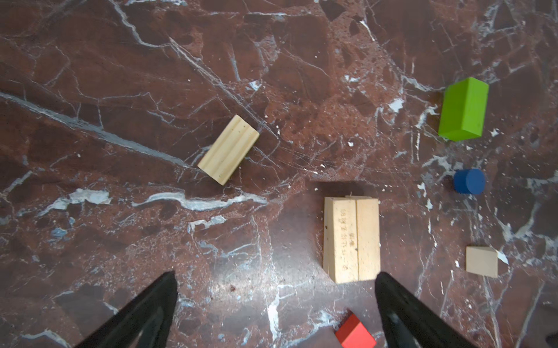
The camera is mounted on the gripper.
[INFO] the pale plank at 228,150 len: 6 cm
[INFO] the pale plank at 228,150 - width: 3 cm
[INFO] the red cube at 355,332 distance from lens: 21 cm
